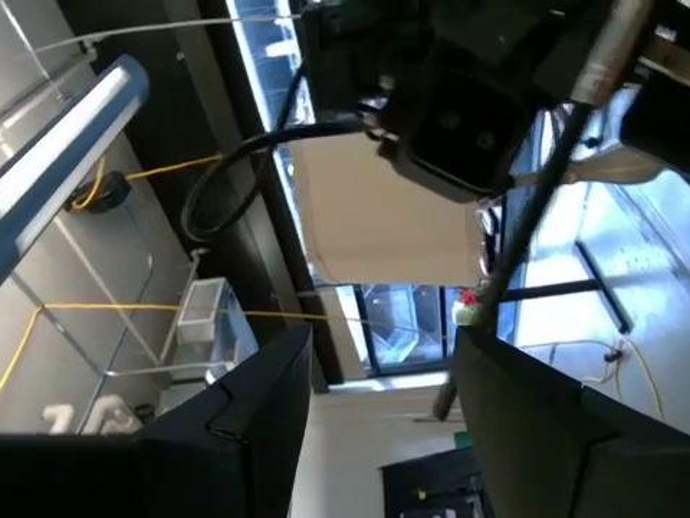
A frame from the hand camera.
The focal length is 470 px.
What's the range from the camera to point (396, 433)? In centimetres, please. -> 469.2cm.
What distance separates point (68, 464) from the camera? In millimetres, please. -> 35mm.
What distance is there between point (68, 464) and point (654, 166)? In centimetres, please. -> 69.6cm.
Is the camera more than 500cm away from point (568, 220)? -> Nope.
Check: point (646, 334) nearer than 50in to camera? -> Nope.
